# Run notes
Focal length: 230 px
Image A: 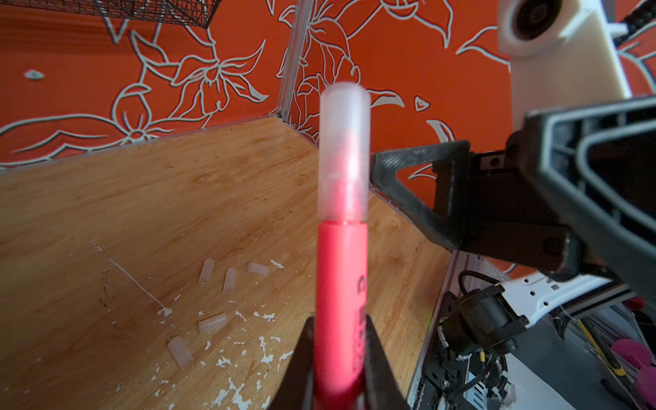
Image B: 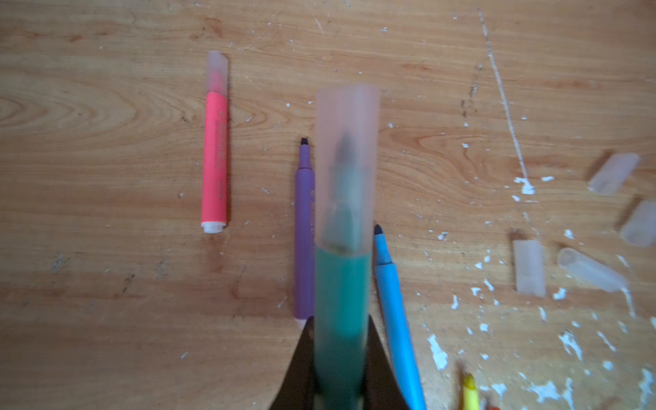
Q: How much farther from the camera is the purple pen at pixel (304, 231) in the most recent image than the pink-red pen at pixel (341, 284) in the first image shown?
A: 9.7 cm.
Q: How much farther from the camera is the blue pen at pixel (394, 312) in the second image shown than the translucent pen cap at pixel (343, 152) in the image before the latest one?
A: 8.6 cm.
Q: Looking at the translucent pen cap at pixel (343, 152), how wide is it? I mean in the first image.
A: 1.4 cm.
